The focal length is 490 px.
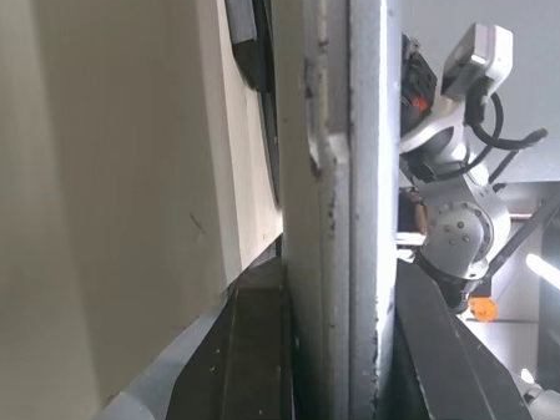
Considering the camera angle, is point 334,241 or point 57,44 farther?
point 57,44

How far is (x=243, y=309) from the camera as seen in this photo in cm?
7.2

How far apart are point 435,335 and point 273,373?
0.022 meters

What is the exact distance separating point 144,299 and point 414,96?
25.5 cm

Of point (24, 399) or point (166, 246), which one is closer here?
point (24, 399)

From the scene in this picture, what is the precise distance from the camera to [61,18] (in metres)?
0.127

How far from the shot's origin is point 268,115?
0.348 meters

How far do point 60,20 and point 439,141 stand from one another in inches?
11.40

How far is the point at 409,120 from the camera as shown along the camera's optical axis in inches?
13.79

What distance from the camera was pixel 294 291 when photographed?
0.234 feet

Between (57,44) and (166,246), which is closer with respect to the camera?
(57,44)

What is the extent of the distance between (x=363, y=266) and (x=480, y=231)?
0.370 m

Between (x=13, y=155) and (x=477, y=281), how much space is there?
15.18 inches

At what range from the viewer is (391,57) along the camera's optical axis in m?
0.056

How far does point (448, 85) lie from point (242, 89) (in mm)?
149

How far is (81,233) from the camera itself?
13.0 cm

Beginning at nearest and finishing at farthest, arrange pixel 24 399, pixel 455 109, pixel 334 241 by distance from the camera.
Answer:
1. pixel 334 241
2. pixel 24 399
3. pixel 455 109

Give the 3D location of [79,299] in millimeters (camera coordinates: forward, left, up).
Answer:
(128, 53, -24)

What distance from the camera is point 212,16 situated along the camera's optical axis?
24.3 centimetres

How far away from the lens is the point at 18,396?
10.6 cm

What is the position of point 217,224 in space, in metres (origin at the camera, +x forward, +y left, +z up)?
(0.231, 0.029, -0.007)

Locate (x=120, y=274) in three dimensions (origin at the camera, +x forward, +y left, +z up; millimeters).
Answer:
(147, 48, -20)

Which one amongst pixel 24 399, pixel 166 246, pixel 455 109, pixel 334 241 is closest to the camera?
pixel 334 241
